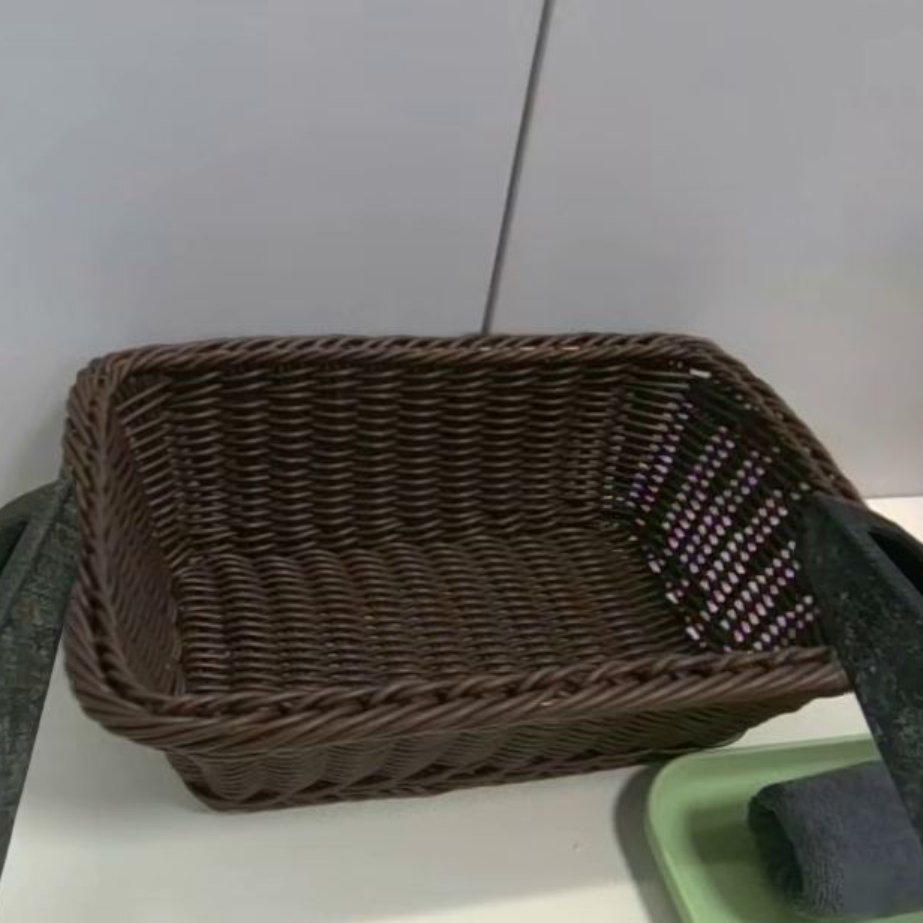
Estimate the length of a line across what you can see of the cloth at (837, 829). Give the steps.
Actual span: about 4.9 cm
Endpoints: (823, 772), (860, 920)
Span in the image = sqrt((860 - 823)^2 + (920 - 772)^2) = 153 px
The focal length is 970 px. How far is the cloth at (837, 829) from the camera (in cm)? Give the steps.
Distance from the camera = focal length * actual span / span in the image = 970 * 4.9 / 153 = 31.1 cm
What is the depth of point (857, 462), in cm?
52.8
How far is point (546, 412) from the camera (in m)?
0.447
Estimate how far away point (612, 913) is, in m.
0.345
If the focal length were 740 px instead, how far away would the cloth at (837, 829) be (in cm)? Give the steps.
Distance from the camera = focal length * actual span / span in the image = 740 * 4.9 / 153 = 23.7 cm
